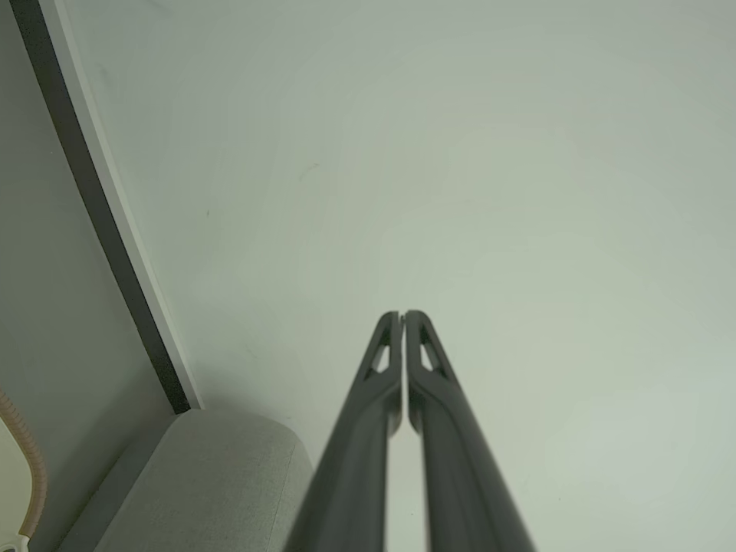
(1) How much distance separates the camera from the surface at (722, 215)? Use a full sentence.
Solution: The distance from the camera to the surface at (722, 215) is 55.8 centimeters.
(2) From the camera's point of view, which is nearer: the surface at (470, 267) or the surface at (556, 510)? Use a full sentence.
Solution: Of the surface at (470, 267) and the surface at (556, 510), the shallower in depth is the surface at (470, 267).
(3) Which one's nearer, the surface at (415, 138) or the surface at (453, 266)? Use a full sentence.
Solution: Out of the surface at (415, 138) and the surface at (453, 266), closest to the camera is the surface at (415, 138).
(4) Can you tell how far the surface at (480, 274) is from the camera? Use a full sentence.
Solution: Seen from the camera, the surface at (480, 274) lies at a depth of 64.7 centimeters.
(5) 20 centimeters — is the surface at (533, 149) closer than that to the camera? Yes or no?
Solution: no
(6) Taking depth into account, what's the distance between the surface at (415, 138) and the surface at (533, 149)? Use a full sentence.
Solution: The estimated distance from the surface at (533, 149) to the surface at (415, 138) is 17.7 centimeters.
